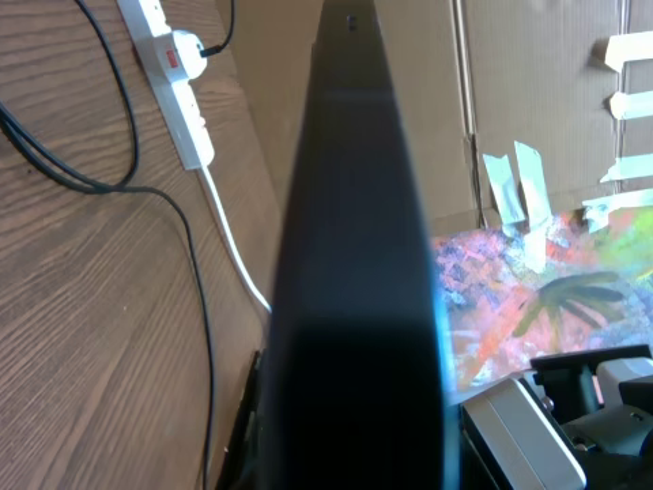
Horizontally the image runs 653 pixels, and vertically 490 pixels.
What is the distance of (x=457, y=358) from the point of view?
46.39 inches

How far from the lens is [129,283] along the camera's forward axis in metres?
0.396

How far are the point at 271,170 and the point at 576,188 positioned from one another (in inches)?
26.71

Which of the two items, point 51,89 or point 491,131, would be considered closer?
point 51,89

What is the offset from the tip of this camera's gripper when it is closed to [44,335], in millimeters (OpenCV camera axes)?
(-186, 25, 198)

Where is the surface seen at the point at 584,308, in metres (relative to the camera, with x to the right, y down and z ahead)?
(0.661, 0.162, 1.092)

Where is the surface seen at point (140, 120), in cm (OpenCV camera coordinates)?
(-19.2, -12.9, 46.7)

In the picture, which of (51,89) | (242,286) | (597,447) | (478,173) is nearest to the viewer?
(597,447)

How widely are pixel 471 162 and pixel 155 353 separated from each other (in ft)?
2.496

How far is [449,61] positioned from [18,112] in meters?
0.759

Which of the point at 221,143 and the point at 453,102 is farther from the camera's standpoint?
the point at 453,102

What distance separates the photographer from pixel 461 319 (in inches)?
44.14

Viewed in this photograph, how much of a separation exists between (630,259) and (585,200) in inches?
8.30

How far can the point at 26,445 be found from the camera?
0.264 meters

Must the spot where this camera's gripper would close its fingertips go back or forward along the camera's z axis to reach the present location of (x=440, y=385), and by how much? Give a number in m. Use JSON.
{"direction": "back", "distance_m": 0.052}

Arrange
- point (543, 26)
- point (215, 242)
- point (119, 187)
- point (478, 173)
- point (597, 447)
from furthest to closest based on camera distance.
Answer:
point (478, 173) → point (543, 26) → point (215, 242) → point (119, 187) → point (597, 447)

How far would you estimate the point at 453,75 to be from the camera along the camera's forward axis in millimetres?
867

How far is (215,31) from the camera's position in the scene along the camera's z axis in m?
0.781

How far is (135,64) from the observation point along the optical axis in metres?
0.481

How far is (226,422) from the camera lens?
52.3 cm

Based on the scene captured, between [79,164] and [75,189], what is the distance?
2.5 centimetres

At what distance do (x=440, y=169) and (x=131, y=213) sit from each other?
0.695 metres

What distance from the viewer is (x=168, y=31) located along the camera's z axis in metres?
0.511

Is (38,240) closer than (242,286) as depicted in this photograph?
Yes

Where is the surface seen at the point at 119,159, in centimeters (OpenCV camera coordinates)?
(-19.1, -7.9, 41.7)

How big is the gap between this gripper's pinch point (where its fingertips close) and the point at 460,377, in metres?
1.216

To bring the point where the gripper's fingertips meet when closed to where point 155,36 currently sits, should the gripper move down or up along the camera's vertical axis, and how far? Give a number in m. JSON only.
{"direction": "up", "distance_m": 0.261}
